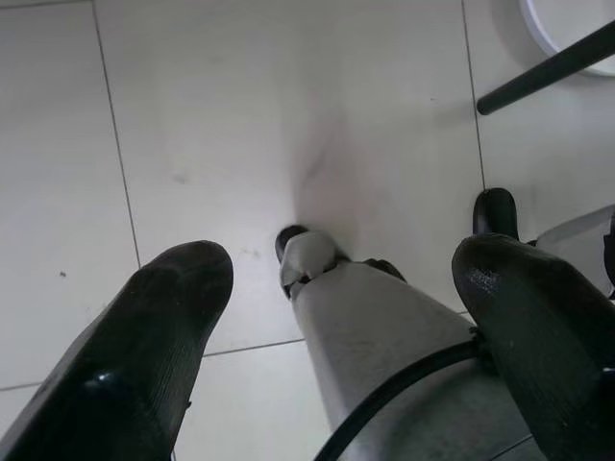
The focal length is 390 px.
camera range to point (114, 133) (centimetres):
60
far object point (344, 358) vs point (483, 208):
point (483, 208)
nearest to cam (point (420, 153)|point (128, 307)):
point (128, 307)
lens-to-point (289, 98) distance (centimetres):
62
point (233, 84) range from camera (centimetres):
62
